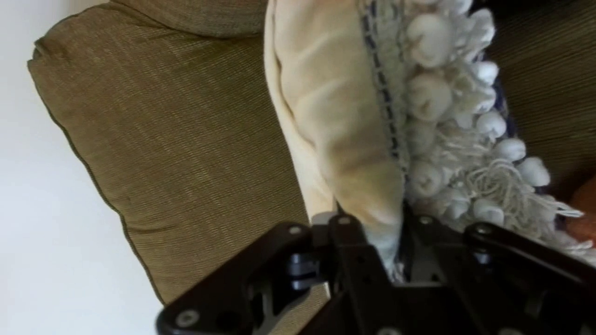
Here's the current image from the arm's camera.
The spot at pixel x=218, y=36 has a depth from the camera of 570 millimetres.
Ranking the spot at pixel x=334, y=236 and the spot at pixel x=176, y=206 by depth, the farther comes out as the spot at pixel x=176, y=206.
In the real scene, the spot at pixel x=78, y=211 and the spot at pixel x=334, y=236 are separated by 680 millimetres, point to point.
